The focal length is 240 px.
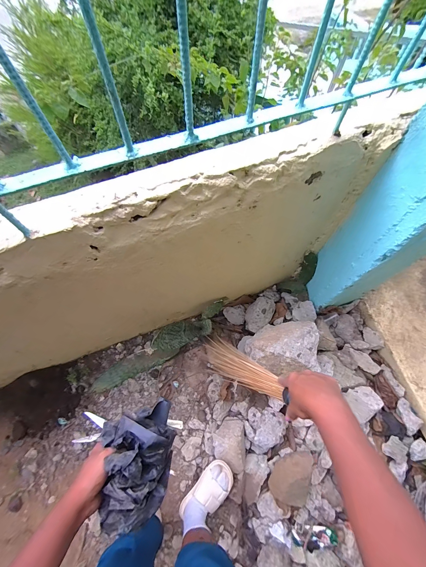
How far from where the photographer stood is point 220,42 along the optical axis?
1206 millimetres

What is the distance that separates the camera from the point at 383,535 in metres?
0.23

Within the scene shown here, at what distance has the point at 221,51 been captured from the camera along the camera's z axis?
1242 mm

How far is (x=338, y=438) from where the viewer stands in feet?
0.97

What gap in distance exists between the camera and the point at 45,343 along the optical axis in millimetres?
766

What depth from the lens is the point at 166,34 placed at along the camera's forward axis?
1180 mm

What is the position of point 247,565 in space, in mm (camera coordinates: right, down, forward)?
(117, 967, 830)

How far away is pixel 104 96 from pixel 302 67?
108.6 cm

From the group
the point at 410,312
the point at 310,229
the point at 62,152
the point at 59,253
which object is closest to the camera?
the point at 62,152

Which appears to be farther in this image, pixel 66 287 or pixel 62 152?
pixel 66 287

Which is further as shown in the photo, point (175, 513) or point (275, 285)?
point (275, 285)

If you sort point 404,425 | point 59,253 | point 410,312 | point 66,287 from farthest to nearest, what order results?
point 410,312 → point 404,425 → point 66,287 → point 59,253

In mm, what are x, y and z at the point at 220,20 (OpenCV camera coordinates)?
(35, -1282, 1178)

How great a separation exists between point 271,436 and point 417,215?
835 mm

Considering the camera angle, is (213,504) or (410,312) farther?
(410,312)

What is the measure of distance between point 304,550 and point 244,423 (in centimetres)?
44.1

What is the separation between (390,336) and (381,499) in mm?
964

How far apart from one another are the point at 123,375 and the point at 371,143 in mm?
1089

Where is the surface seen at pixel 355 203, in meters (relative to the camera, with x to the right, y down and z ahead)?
(0.419, -0.237, 0.713)

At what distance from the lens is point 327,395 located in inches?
13.14

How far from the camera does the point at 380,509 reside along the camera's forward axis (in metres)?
0.24

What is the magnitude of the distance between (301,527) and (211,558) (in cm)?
54.3

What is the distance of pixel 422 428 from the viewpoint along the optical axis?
2.993ft
